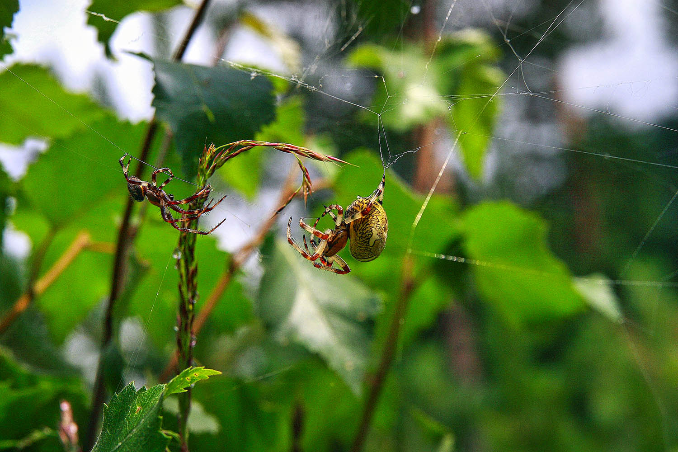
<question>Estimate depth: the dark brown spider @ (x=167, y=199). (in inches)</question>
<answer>3.4</answer>
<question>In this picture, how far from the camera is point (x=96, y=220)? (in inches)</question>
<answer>5.7</answer>
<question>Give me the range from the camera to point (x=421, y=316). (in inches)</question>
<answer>7.0</answer>
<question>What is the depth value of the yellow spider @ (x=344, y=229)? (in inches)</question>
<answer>3.6</answer>
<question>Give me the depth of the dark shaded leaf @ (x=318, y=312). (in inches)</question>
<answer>5.3</answer>
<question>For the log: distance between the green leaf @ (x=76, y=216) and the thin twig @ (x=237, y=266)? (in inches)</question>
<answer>1.6</answer>
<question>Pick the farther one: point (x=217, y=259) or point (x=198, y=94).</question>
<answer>point (x=217, y=259)</answer>
